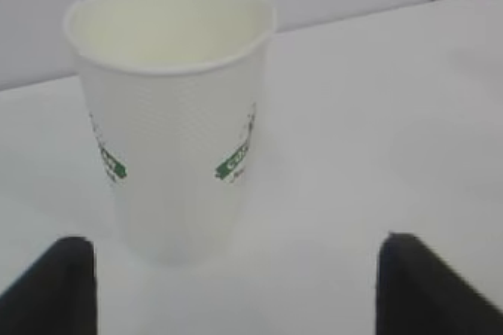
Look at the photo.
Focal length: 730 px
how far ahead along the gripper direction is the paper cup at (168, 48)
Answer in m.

0.260 m.

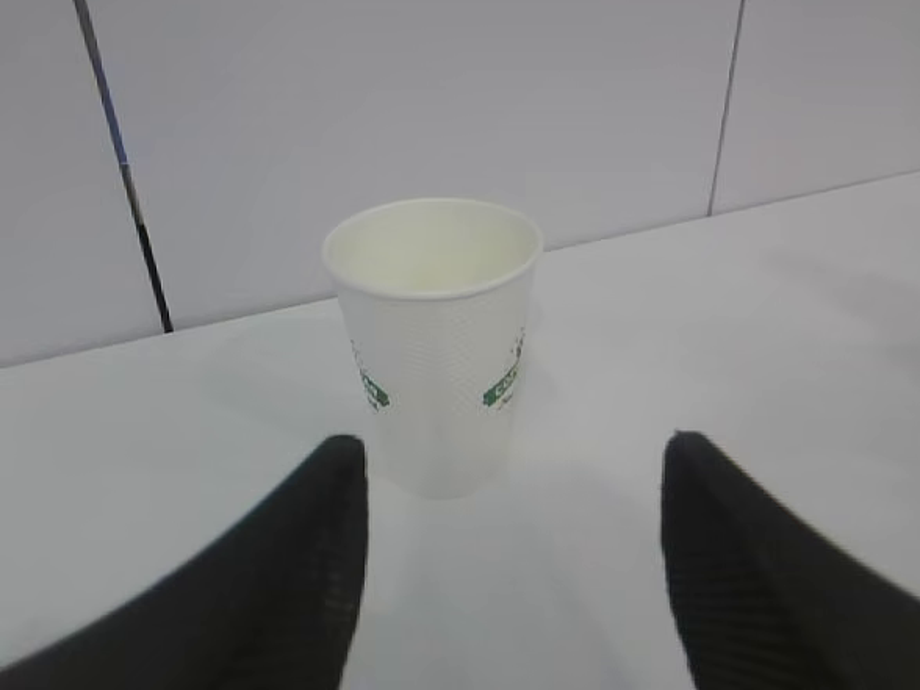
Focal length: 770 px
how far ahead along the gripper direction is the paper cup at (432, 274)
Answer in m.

0.258 m.

